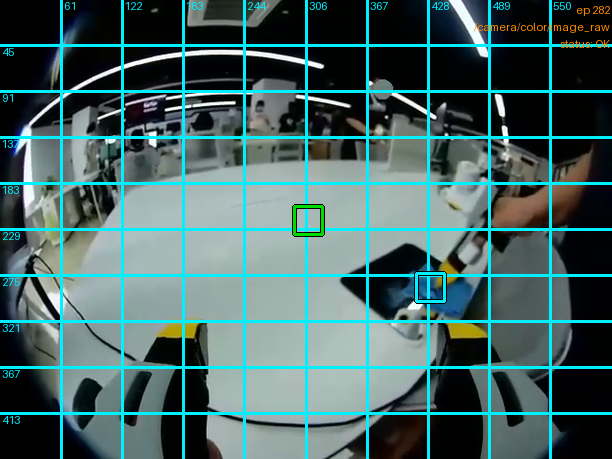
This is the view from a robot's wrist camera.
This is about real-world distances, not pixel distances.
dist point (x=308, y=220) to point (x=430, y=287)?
Estimated: 33.0 cm.
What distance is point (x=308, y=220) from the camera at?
Roughly 51.4 cm from the viewpoint.
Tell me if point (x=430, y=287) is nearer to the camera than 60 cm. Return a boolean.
True
